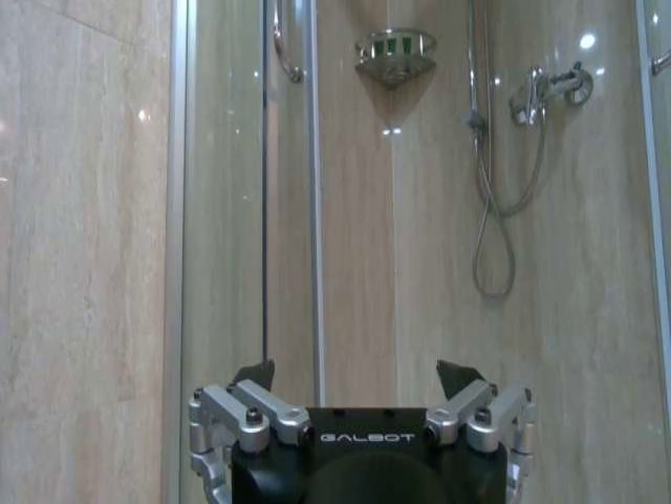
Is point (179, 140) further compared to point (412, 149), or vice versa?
point (412, 149)

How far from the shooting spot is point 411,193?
4.450 ft

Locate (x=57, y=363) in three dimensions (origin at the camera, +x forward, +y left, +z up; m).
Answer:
(0.670, 0.549, -0.157)

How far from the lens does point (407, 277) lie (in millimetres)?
1352

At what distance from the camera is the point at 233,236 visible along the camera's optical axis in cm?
90.1

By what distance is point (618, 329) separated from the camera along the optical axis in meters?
0.869

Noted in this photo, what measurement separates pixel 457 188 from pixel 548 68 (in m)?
0.373

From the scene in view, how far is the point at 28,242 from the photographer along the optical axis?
2.145 ft

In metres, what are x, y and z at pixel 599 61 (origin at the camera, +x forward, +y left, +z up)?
(0.927, -0.724, 0.403)

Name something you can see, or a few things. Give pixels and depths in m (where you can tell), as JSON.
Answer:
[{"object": "wire caddy", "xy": [394, 56]}, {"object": "hose", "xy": [500, 214], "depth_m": 1.100}]

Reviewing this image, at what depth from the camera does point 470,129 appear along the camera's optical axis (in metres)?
1.177

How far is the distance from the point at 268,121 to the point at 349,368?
2.670 feet

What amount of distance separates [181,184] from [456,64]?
0.993m

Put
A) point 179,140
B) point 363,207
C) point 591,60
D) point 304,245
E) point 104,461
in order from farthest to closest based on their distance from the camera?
point 363,207
point 591,60
point 179,140
point 104,461
point 304,245

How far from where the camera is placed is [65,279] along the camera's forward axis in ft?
2.254

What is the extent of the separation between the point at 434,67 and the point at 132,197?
108.8cm

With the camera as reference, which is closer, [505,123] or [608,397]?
[608,397]

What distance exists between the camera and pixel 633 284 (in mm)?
850
